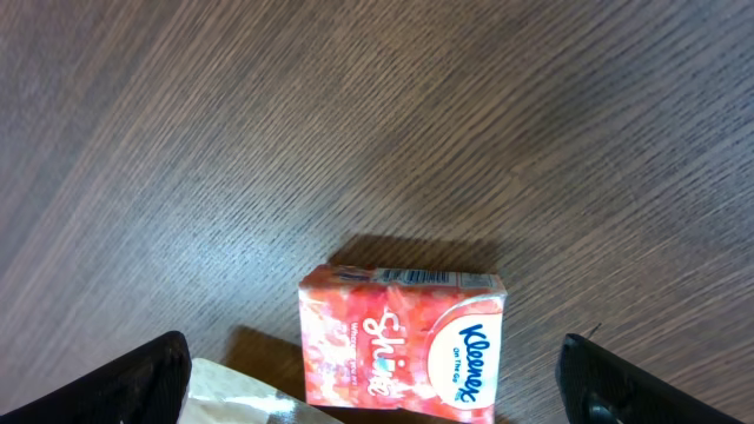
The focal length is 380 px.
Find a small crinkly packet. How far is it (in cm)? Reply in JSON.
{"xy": [402, 325], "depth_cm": 13.3}
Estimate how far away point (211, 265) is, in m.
0.179
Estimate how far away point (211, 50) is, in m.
0.154
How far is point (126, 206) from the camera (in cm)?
18.1
